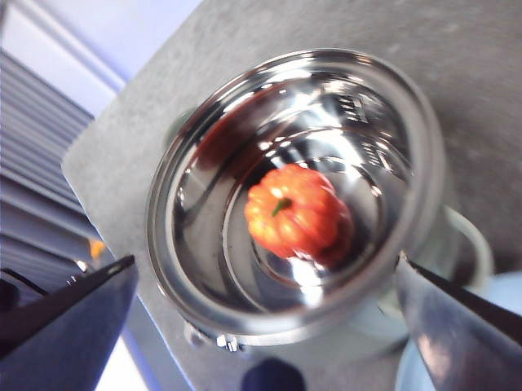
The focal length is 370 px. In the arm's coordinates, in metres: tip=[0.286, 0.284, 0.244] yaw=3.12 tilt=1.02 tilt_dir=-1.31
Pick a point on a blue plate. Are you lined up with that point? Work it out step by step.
Blue plate: at (504, 289)
Spot straight below the gripper: (341, 333)
Offset right in the image ≈ 0.105 m
Offset up in the image ≈ 0.042 m
Image right, in the arm's axes = (cos(yaw), sin(yaw)) = (cos(3.12), sin(3.12)) = (-1.000, 0.022)
Image up, in the arm's axes = (-sin(yaw), cos(yaw)) = (-0.022, -1.000)
Move = offset right × image right + offset up × image up = 0.105 × (-1.000, 0.022) + 0.042 × (-0.022, -1.000) = (-0.106, -0.040) m
Target = tip + move = (0.286, 0.284) + (-0.106, -0.040) = (0.180, 0.244) m
Length of the move = √((-0.106)² + (-0.040)²) = 0.113 m
Lined up (within 0.02 m)? 0.113 ≥ 0.02, so no
